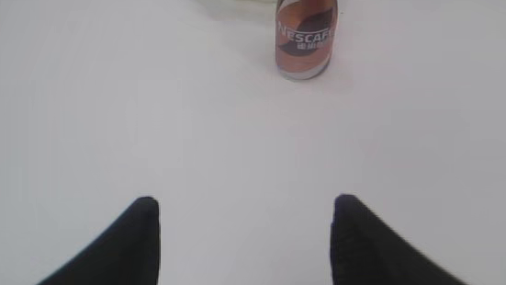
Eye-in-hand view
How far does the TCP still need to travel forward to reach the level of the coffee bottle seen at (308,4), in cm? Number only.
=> 30.1
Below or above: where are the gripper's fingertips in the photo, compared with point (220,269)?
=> above
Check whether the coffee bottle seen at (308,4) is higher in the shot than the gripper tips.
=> yes
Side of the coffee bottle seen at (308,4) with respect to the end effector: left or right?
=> right
